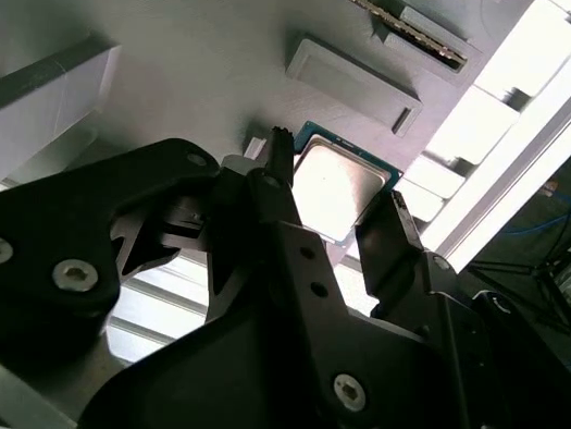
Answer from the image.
Question: Estimate how far from the lens pixel column 96, row 112 is.
Answer: 20.2 centimeters

Question: Please tell me whether pixel column 463, row 100 or pixel column 87, row 209 is farther from the camera.
Answer: pixel column 463, row 100

Question: Tell me whether pixel column 77, row 20 is closer to the camera than pixel column 437, row 247. Reply YES or NO.
Answer: YES

